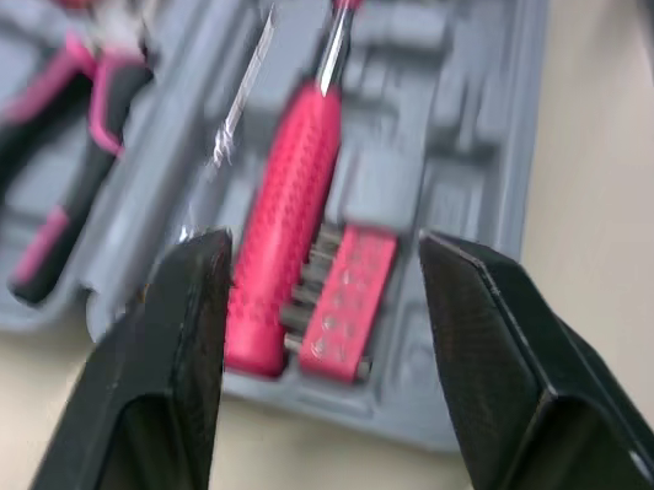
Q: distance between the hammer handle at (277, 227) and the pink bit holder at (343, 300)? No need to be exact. 0.03 metres
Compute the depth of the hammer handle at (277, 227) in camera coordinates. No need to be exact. 0.16 metres
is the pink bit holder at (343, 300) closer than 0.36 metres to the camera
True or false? true
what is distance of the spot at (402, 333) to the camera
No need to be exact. 0.14 metres
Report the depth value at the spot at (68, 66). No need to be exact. 0.19 metres
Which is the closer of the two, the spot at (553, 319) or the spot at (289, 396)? the spot at (553, 319)
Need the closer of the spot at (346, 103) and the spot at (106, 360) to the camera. the spot at (106, 360)
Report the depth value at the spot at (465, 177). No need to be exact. 0.17 metres
